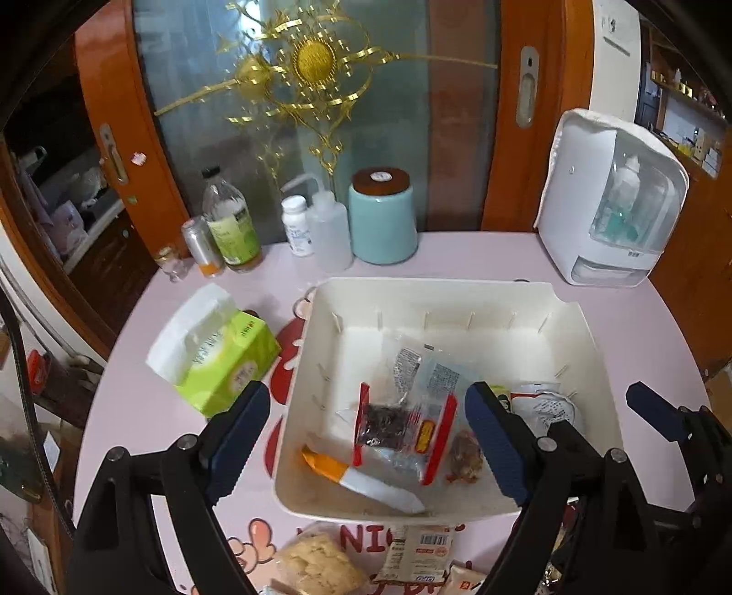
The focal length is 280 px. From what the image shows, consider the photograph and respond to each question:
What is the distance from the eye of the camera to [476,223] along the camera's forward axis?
54.6 centimetres

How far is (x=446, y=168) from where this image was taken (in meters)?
0.463

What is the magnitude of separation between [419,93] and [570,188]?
28.7 cm

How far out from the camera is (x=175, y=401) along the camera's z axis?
0.317 m

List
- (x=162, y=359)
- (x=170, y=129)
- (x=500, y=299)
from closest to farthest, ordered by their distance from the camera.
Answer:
(x=162, y=359)
(x=500, y=299)
(x=170, y=129)

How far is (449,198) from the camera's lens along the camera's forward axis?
20.18 inches

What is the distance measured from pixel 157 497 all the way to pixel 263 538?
159 mm

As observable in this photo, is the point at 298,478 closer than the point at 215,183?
Yes

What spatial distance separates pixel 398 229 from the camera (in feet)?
1.356

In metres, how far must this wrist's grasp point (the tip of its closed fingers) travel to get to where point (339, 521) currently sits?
0.121

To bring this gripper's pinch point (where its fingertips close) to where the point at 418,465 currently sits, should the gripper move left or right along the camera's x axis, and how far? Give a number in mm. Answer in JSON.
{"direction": "right", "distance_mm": 48}

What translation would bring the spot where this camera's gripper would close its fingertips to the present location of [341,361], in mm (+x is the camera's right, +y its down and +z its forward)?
(-28, 30, 216)

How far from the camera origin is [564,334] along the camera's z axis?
291 millimetres

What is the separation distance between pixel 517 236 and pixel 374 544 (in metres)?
0.567

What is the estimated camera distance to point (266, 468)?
263mm

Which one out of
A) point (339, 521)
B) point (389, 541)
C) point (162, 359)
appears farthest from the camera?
point (162, 359)

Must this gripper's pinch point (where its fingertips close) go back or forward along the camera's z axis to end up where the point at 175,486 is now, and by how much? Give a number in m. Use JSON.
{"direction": "back", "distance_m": 0.080}

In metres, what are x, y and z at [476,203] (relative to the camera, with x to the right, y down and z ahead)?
(0.228, -0.216, 0.513)

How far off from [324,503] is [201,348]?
0.697 ft

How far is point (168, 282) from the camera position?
49.1cm

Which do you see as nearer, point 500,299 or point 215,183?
point 500,299

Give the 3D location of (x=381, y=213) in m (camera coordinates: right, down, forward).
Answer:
(0.025, -0.138, 0.387)

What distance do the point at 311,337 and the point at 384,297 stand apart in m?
0.101

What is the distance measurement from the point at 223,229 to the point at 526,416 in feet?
1.612

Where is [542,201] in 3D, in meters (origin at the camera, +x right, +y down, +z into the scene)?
(0.342, -0.207, 0.430)

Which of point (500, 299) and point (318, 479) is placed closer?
point (318, 479)

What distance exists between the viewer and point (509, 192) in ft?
1.531
